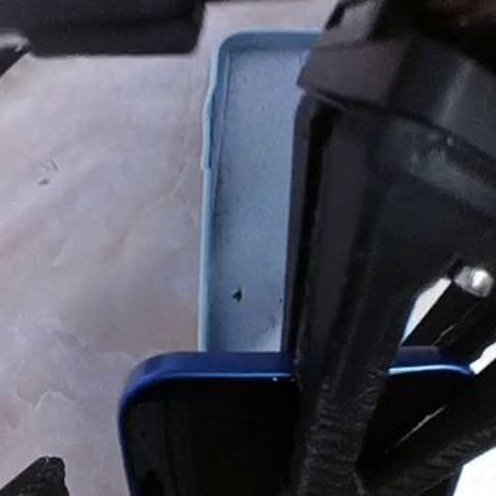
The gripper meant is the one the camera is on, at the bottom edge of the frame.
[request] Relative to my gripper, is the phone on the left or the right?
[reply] left
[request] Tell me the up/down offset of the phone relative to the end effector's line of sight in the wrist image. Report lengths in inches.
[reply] up: 0.8 in
